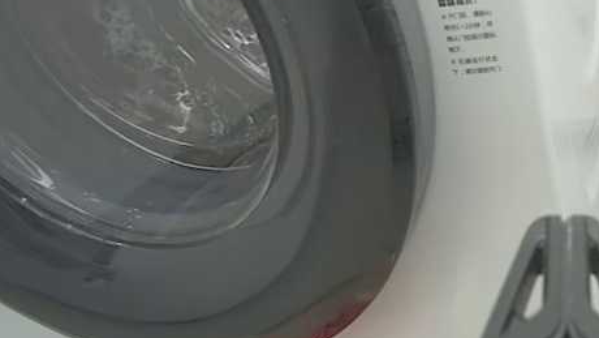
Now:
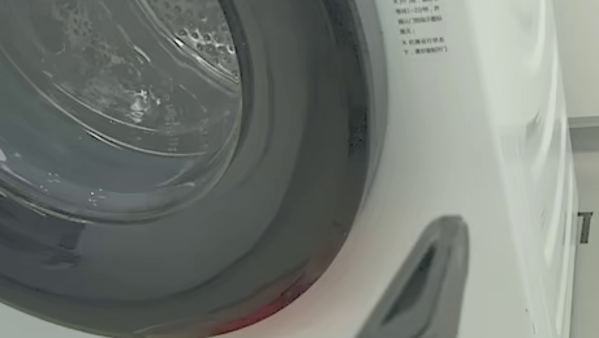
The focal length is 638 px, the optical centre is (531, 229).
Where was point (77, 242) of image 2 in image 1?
[112, 258]
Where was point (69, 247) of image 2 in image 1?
[105, 263]
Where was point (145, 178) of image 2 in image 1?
[182, 197]
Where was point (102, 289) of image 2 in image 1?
[140, 312]
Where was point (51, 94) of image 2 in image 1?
[86, 109]
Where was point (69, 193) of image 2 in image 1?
[106, 213]
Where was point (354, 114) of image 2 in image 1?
[399, 140]
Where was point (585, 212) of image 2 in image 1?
out of view
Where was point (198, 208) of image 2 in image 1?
[236, 231]
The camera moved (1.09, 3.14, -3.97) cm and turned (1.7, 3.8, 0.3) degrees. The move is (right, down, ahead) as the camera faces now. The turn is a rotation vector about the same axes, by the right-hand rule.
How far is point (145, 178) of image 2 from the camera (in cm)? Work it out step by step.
In image 1: (182, 197)
Lens distortion: small
With the camera's turn undone = (182, 197) rotated by (-1.7, -3.8, -0.3) degrees = (125, 217)
Disparity in y = 217 - 178 = 39 px
Pixels from centre = 217 - 229 = -12 px
Depth = (focal length · move down - pixels from centre · move ahead) / disparity = (638 · 3.14 - (-12) · (-3.97)) / 39 = (2003.32 - 47.64) / 39 = 1955.68 / 39 = 50.1 cm
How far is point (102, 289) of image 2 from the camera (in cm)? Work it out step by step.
In image 1: (140, 312)
Lens distortion: small
With the camera's turn undone = (140, 312) rotated by (-1.7, -3.8, -0.3) degrees = (78, 338)
Disparity in y = 338 - 289 = 49 px
Pixels from centre = 338 - 229 = 109 px
Depth = (focal length · move down - pixels from centre · move ahead) / disparity = (638 · 3.14 - 109 · (-3.97)) / 49 = (2003.32 - (-432.73)) / 49 = 2436.05 / 49 = 49.7 cm
